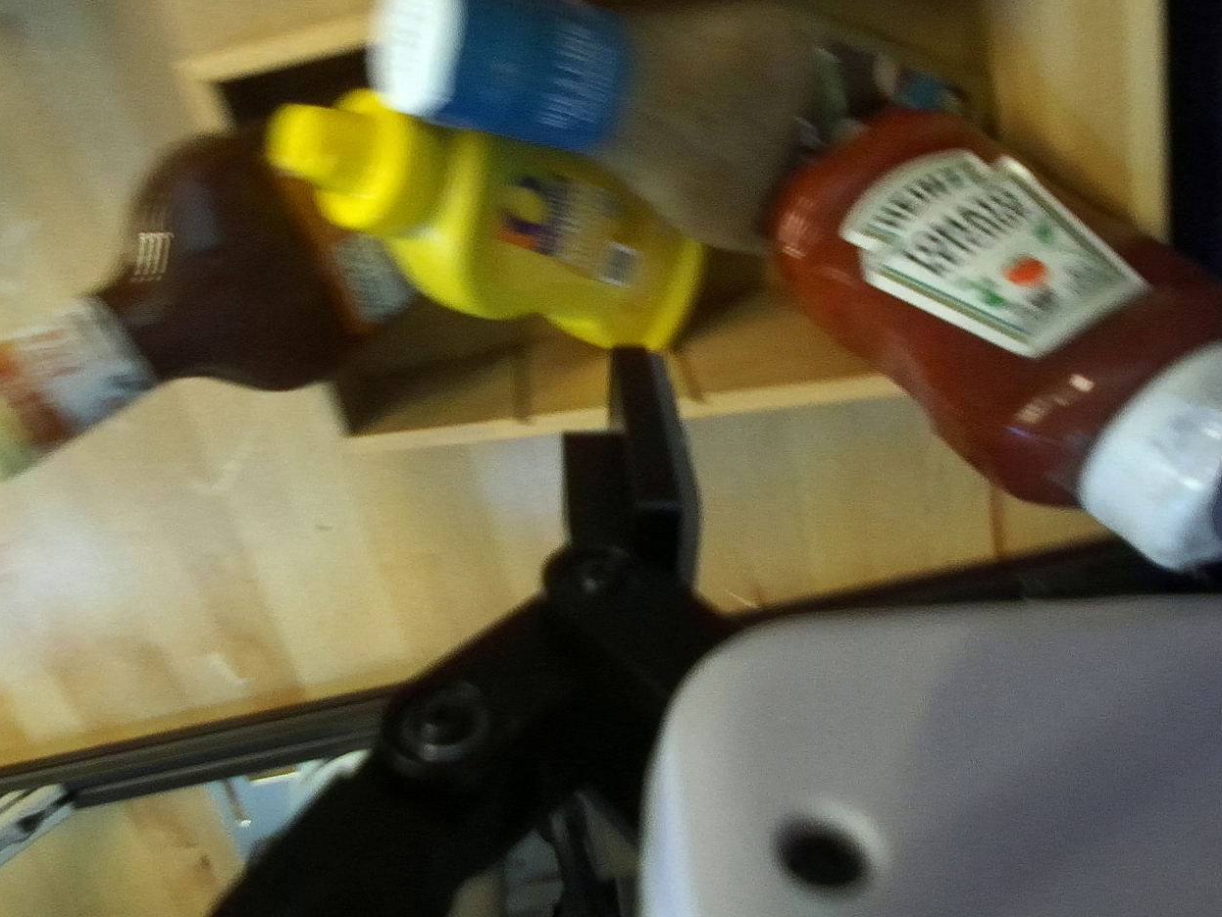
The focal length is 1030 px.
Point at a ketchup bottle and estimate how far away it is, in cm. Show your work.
Pixel: (1056, 333)
Edge pixels: (953, 447), (1099, 211)
Size in pixels = √((1099 - 953)² + (447 - 211)²) = 278 px
Physical size ≈ 7.5 cm
Distance from the camera = focal length · physical size / size in pixels = 1030 · 7.5 / 278 = 27.8 cm
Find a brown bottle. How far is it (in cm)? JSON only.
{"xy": [245, 300], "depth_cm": 31.1}
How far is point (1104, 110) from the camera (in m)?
0.288
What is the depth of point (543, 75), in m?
0.274
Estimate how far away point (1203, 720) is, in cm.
7.8
